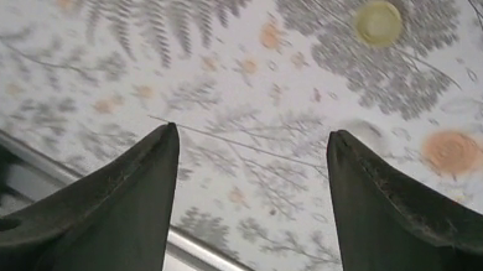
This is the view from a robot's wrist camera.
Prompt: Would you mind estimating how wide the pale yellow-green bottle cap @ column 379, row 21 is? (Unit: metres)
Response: roughly 0.030 metres

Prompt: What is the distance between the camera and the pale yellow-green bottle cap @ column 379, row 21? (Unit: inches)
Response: roughly 12.5 inches

